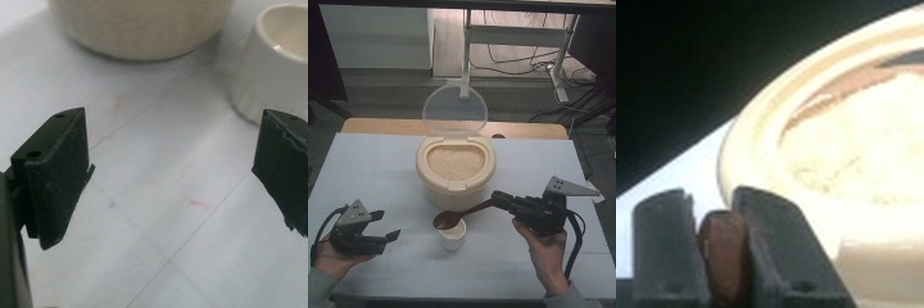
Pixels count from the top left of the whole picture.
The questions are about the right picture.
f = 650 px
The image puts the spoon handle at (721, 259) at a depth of 94 millimeters.
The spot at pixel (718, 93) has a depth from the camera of 1451 millimeters.
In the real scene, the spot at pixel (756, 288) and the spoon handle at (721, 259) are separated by 11 millimeters, point to point.
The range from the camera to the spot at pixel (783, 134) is 283 millimeters.
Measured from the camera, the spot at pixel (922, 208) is 194 millimeters away.
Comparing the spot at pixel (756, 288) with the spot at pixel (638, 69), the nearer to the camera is the spot at pixel (756, 288).
